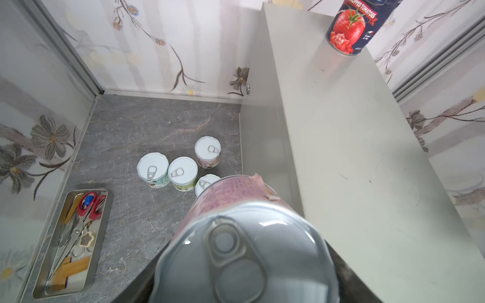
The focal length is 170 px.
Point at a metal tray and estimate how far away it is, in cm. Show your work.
Location: (73, 244)
Endpoints: (51, 237), (100, 252)
Size in the image = sqrt((100 - 51)^2 + (252 - 237)^2) = 51 px
Physical size: about 11.1 cm
Depth = focal length * physical size / size in the image = 170 * 11.1 / 51 = 37.0 cm
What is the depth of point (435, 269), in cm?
17.2
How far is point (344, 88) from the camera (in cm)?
27.0
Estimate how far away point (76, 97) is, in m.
0.53
